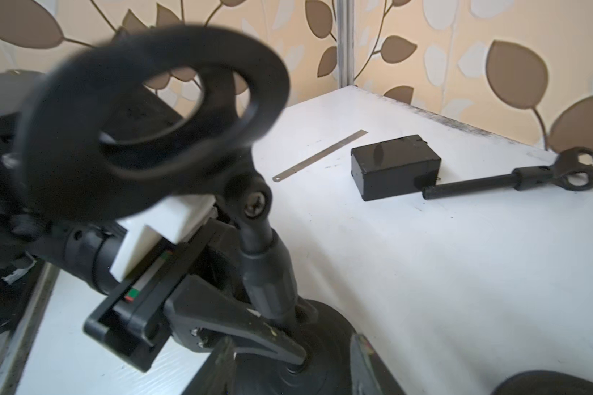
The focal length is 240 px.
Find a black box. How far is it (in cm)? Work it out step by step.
Location: (394, 166)
Edge pixels: (390, 140), (402, 194)
Size in pixels = √((402 - 390)² + (194 - 140)²) = 55 px
Real size ≈ 7.6 cm
Depth = focal length × real size / size in pixels = 240 × 7.6 / 55 = 33.2 cm
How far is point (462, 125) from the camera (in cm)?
44.1
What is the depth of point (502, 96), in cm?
39.7
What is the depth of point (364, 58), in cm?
63.8
